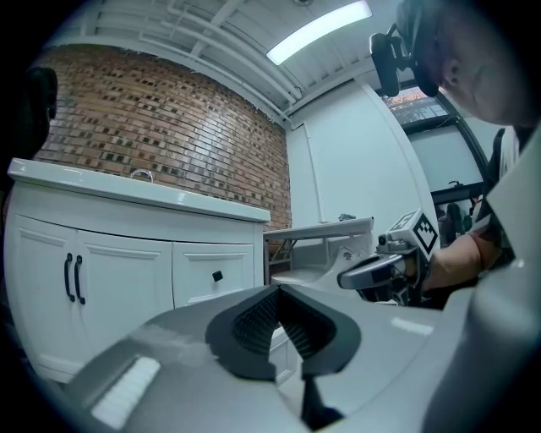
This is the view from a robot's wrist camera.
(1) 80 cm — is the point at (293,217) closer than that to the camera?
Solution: No.
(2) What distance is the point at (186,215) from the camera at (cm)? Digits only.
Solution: 35.4
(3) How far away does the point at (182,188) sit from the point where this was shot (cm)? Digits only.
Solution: 72.3
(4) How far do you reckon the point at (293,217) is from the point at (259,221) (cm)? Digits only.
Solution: 92.4
